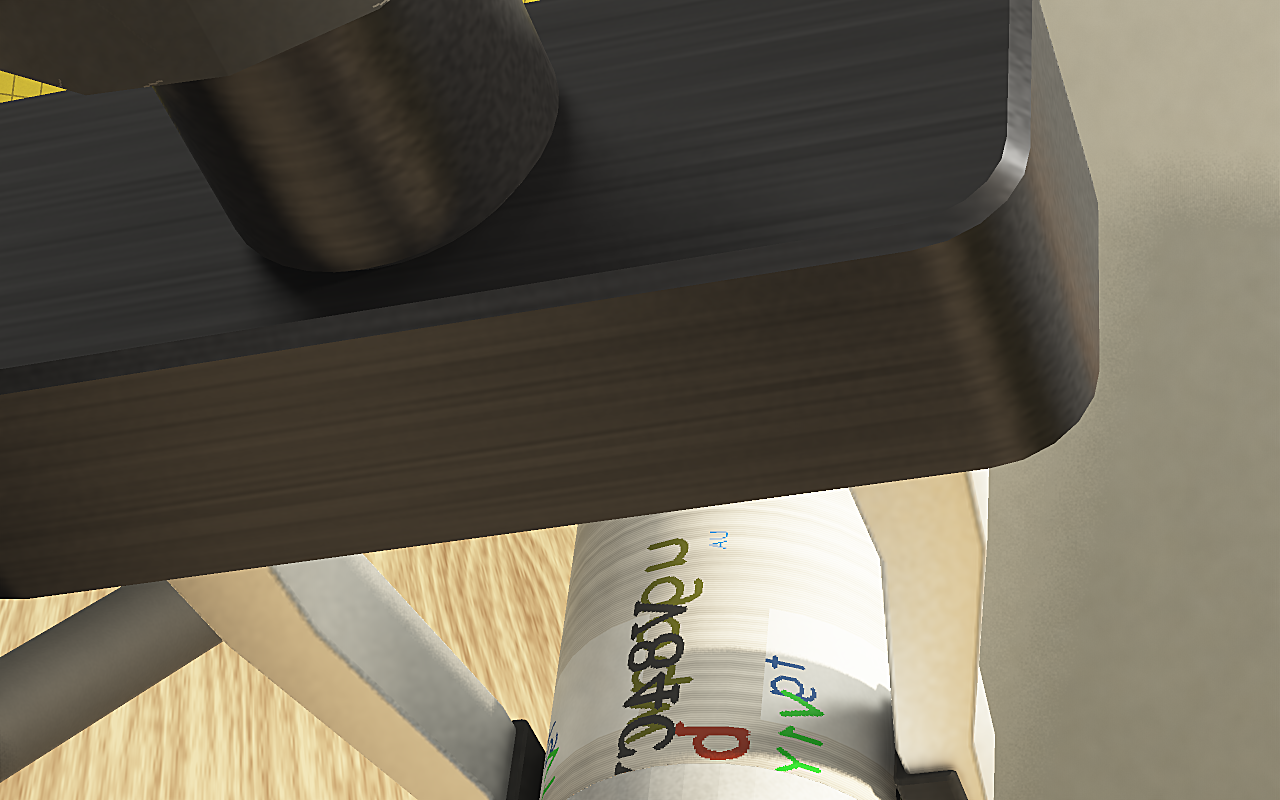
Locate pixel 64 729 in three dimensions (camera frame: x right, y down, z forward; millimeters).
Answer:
(-118, 68, 625)

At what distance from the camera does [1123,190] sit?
2.664 metres

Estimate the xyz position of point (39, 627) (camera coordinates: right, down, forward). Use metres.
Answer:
(-0.194, 0.073, 0.980)

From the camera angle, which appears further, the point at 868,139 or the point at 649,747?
the point at 649,747

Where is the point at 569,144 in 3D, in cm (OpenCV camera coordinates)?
(-0.8, -3.1, 36.3)

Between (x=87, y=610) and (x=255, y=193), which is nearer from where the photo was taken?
(x=255, y=193)

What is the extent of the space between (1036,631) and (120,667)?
217.2cm

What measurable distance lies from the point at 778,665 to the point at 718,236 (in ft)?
0.401

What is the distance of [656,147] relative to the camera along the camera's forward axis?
0.358 m

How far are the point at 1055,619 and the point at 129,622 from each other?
2.155m

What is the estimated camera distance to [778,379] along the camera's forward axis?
0.354 m

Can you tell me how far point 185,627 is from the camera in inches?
25.88

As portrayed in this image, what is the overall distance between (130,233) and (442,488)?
0.166 ft

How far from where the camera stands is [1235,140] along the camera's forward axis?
259.7cm

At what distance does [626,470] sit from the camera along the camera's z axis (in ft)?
1.211

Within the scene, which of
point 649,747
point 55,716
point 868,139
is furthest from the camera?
point 55,716

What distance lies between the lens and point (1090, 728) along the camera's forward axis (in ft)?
8.952

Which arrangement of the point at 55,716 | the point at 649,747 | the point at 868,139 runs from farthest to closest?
the point at 55,716, the point at 649,747, the point at 868,139

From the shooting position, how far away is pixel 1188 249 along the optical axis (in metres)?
2.632

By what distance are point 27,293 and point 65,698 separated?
0.260 meters

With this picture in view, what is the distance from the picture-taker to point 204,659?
977mm

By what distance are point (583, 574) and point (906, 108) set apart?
0.499ft
